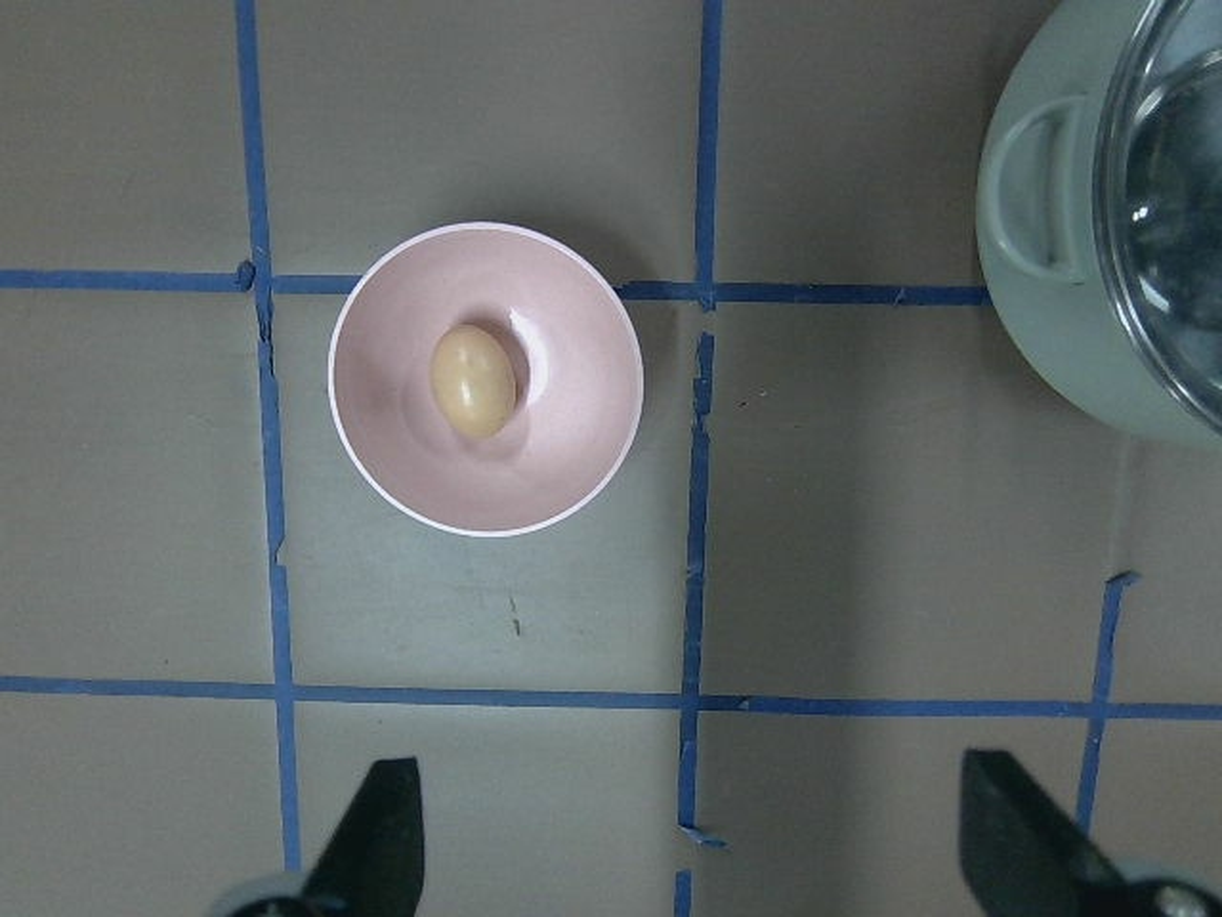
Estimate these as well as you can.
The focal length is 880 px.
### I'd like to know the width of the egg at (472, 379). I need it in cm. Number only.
4.3

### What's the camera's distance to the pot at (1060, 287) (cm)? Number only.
36.9

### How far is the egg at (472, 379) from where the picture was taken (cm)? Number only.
44.2

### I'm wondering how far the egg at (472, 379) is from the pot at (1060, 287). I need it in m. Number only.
0.270

